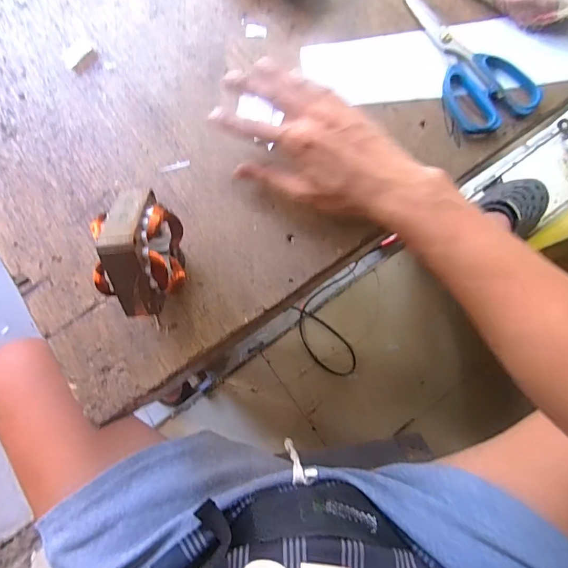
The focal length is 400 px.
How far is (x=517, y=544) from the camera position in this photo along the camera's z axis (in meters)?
0.43

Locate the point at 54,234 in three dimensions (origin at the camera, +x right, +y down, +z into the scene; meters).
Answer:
(-0.216, -0.046, 0.352)

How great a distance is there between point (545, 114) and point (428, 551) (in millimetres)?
444

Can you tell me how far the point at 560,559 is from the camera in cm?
41.5

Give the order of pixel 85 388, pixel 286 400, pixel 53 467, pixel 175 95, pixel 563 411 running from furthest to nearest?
1. pixel 286 400
2. pixel 53 467
3. pixel 175 95
4. pixel 85 388
5. pixel 563 411

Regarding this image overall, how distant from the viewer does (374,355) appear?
0.84 m

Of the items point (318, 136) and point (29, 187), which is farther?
point (29, 187)

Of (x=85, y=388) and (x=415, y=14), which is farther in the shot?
(x=415, y=14)

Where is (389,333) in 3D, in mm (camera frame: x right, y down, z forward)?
(208, 96, 838)

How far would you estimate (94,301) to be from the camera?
0.35 m

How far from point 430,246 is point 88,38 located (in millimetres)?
405

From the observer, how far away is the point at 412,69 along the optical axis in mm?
401

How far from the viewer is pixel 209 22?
0.40m

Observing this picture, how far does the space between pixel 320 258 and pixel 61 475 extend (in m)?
0.36

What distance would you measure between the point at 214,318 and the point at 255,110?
0.675 feet

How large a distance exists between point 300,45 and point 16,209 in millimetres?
332

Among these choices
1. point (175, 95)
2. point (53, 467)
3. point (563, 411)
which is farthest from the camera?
point (53, 467)

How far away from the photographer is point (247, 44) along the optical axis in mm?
397

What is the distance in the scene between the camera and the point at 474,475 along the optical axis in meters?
0.47

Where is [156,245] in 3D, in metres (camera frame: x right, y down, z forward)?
(-0.101, -0.031, 0.305)

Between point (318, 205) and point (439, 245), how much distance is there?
0.315 ft

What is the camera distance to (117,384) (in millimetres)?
335

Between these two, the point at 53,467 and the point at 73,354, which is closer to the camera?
the point at 73,354
